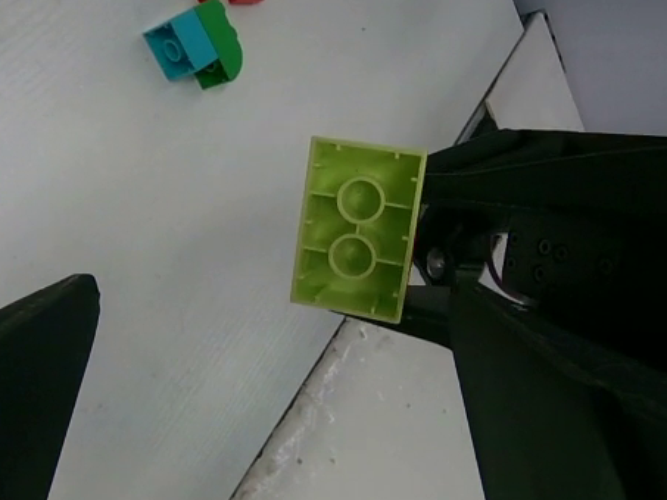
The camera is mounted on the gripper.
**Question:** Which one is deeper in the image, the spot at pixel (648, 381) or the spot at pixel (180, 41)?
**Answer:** spot at pixel (180, 41)

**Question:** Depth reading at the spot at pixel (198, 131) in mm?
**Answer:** 357

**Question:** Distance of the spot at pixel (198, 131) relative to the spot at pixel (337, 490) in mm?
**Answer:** 300

